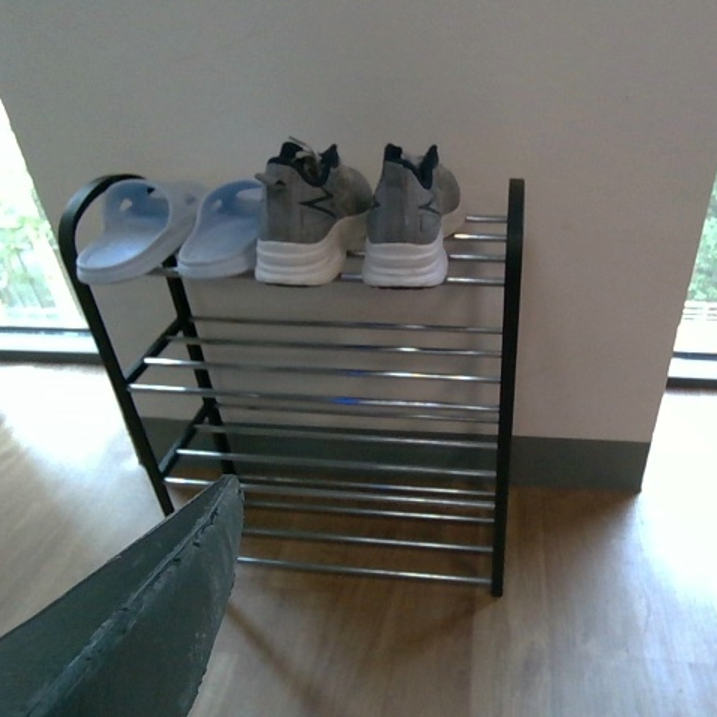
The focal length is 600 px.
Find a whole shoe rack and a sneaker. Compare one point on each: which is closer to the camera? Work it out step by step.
Whole shoe rack: pixel (410, 525), depth ≈ 96.0 cm
Sneaker: pixel (317, 198), depth ≈ 58.3 cm
Depths: 58.3 < 96.0
Closer to the camera: sneaker
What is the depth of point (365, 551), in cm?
91.9
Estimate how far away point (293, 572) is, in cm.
88.8
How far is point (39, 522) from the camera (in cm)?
114.5
